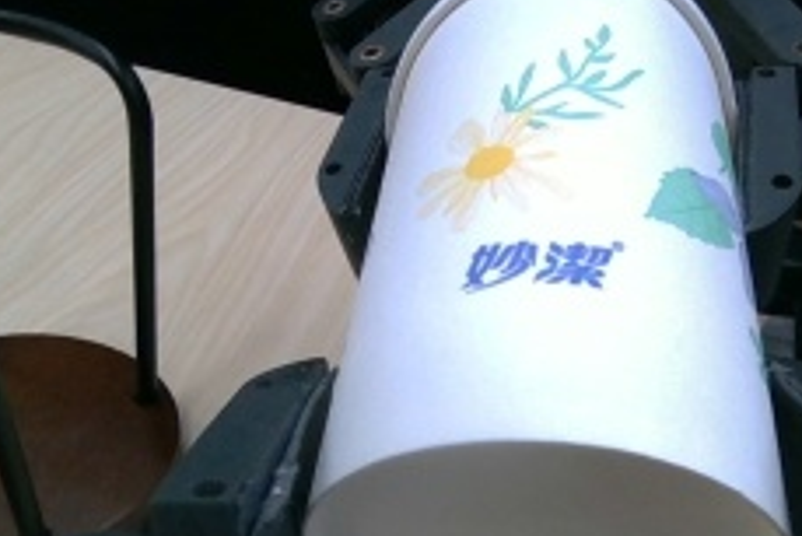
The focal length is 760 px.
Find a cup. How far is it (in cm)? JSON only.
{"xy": [551, 380], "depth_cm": 7.3}
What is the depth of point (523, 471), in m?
0.073
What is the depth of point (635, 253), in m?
0.084
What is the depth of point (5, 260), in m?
0.327
